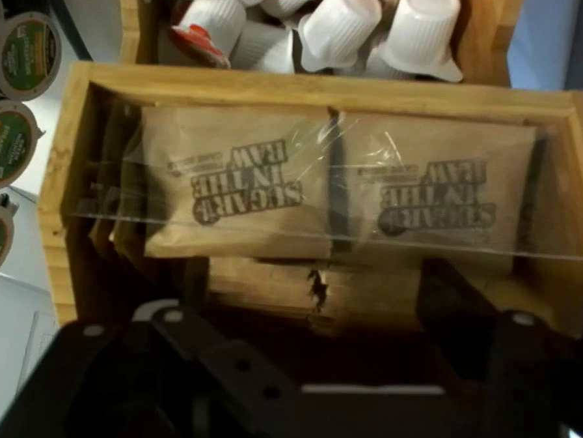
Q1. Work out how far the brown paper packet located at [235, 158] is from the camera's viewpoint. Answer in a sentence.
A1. The depth is 15.4 cm.

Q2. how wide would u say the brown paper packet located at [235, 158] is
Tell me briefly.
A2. Around 5.8 cm, I'd say.

